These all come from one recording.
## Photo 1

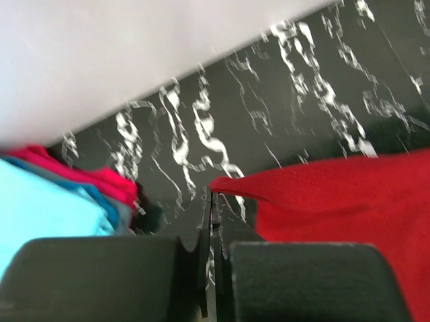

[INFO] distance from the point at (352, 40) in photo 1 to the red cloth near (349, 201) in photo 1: 7in
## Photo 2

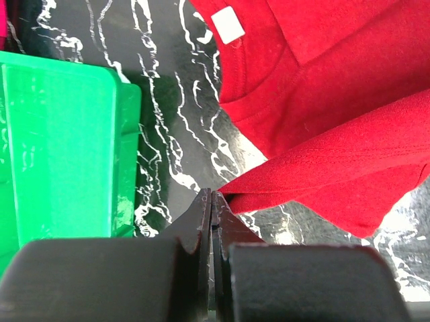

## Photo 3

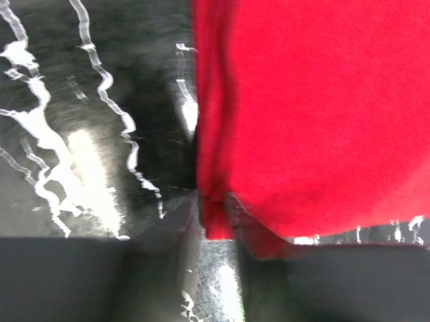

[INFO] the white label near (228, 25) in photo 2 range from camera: 9in
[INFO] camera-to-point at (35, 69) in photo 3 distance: 5in
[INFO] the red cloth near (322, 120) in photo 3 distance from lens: 6in
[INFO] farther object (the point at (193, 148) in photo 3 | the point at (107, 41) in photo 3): the point at (193, 148) in photo 3
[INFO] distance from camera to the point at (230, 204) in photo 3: 5in
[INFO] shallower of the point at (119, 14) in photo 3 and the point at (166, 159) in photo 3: the point at (119, 14) in photo 3
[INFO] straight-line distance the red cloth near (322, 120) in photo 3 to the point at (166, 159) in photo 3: 4in
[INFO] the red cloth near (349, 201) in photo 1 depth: 10in
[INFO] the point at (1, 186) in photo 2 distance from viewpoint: 15in
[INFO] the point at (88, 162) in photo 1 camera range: 14in
